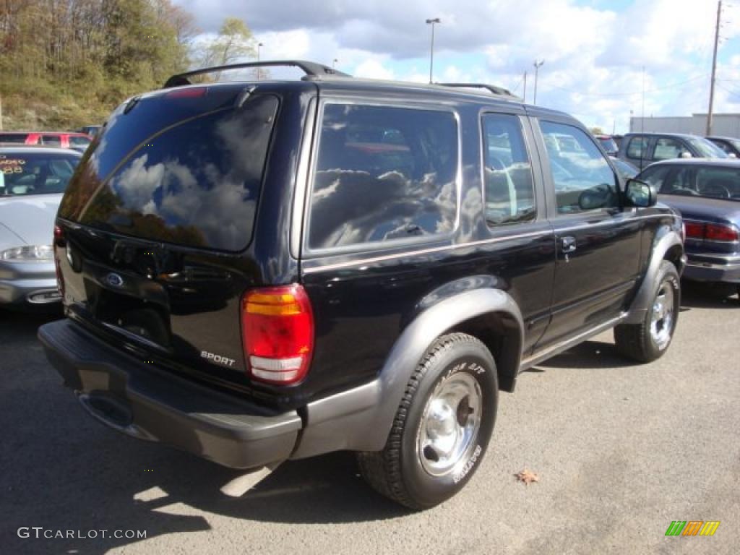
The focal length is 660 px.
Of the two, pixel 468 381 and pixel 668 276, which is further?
pixel 668 276

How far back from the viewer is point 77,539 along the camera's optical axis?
9.39ft

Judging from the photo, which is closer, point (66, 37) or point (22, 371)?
point (22, 371)

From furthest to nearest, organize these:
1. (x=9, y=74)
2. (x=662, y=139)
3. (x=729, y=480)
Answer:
(x=9, y=74) > (x=662, y=139) > (x=729, y=480)

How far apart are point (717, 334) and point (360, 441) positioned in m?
4.81

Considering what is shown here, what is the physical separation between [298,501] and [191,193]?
1584 millimetres

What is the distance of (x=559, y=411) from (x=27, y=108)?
127ft

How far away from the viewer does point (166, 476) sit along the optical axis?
133 inches

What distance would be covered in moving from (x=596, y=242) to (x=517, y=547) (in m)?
1.99

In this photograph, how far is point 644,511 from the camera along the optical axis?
3195mm

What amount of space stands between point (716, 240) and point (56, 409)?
20.3ft

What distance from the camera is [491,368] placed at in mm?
3270

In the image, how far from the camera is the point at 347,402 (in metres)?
2.61

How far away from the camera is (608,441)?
392 centimetres

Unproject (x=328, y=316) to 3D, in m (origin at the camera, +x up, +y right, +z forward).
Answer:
(-0.15, -0.16, 2.49)

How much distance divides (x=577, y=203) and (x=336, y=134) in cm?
197

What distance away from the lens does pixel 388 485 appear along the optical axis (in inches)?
117

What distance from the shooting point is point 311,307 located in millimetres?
2432

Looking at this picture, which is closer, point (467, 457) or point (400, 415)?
point (400, 415)

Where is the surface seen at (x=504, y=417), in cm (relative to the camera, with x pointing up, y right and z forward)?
(-89, 86, 421)

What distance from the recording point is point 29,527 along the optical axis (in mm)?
2932

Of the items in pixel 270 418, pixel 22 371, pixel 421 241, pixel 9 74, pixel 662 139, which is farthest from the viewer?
pixel 9 74

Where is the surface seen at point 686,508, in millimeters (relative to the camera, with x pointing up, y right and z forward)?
(-1133, 1552, 3229)
